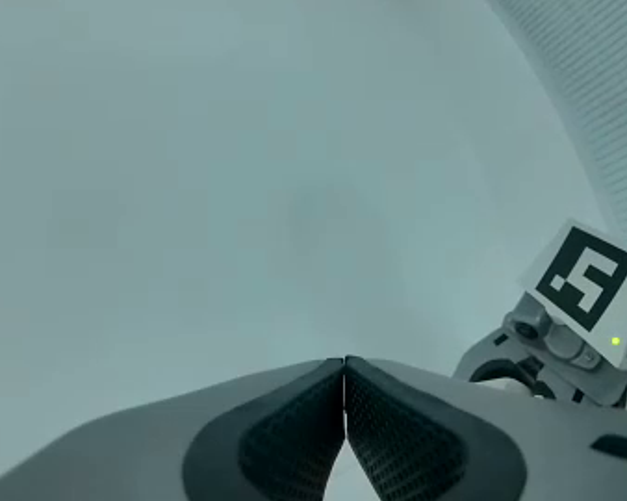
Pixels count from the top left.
<question>Compared with pixel (166, 260), is pixel (290, 264) closer to the camera? (Y/N)</question>
<answer>N</answer>
<question>Looking at this photo, would you say pixel (154, 138) is nearer to the camera than pixel (557, 132)? (Y/N)</question>
<answer>Y</answer>
<question>How far is it from pixel (149, 273) over to pixel (364, 212)?</question>
<answer>roughly 42.2 centimetres</answer>
<question>How far back from the lens is pixel (149, 273)?</question>
<answer>roughly 42.4 centimetres</answer>
<question>Find the depth of pixel (364, 212).</question>
<answer>roughly 58.1 centimetres</answer>
<question>Let me know the depth of pixel (156, 125).</question>
<answer>roughly 48.2 centimetres</answer>
